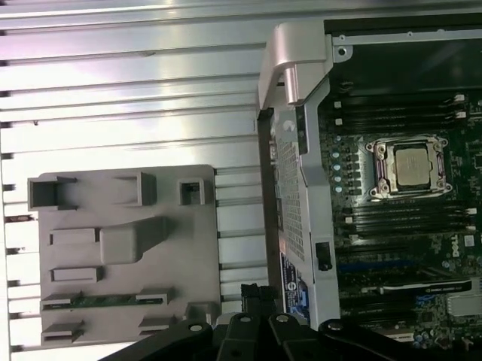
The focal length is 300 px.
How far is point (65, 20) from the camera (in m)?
0.380
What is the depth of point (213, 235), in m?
0.368
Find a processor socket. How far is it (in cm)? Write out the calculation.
Position in the image: (409, 163)
Edge pixels: (374, 170), (443, 164)
Apparent span = √((443 − 374)² + (170 − 164)²) = 69 px
Real span ≈ 8.5 cm
Depth = focal length × real span / apparent span = 300 × 8.5 / 69 = 37.0 cm
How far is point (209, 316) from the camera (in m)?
0.346
